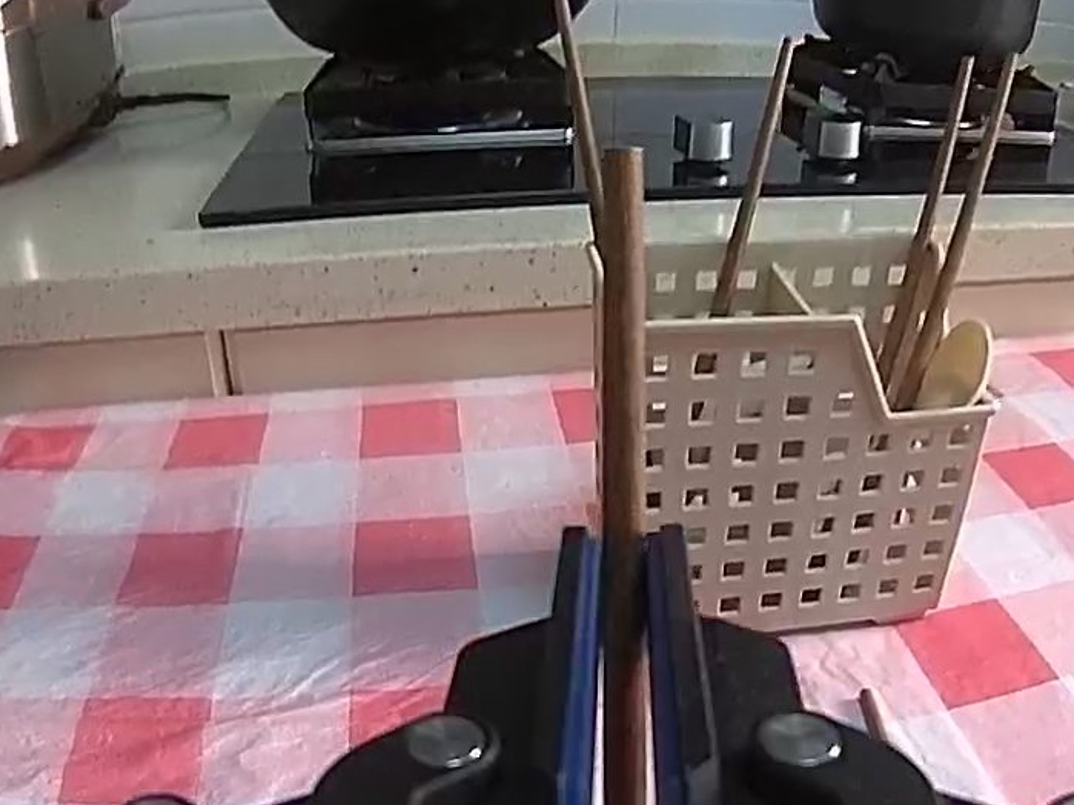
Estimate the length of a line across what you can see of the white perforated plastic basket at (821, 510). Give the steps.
True size ~ 15.8 cm
Opposite edges: (819, 245), (819, 627)
Size in pixels = 627 - 245 = 382 px
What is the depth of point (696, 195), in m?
0.622
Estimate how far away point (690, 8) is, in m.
1.092
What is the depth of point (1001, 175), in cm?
70.5
